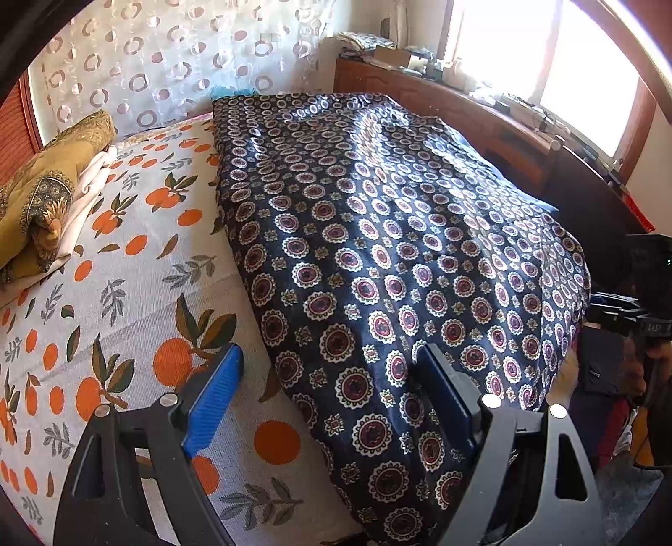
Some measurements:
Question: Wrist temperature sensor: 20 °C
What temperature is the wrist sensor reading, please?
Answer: 20 °C

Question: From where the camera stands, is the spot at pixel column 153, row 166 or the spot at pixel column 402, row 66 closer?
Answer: the spot at pixel column 153, row 166

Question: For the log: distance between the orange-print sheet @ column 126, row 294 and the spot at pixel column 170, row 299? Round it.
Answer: 3 cm

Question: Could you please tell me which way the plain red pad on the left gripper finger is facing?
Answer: The pad is blue, facing right.

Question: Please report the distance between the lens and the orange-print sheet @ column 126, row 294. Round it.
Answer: 12 cm

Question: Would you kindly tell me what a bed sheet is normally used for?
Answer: Covering a mattress

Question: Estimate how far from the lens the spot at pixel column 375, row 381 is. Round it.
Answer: 9 cm

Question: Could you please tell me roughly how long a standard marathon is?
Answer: About 42.2 kilometres

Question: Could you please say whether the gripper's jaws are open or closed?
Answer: Open

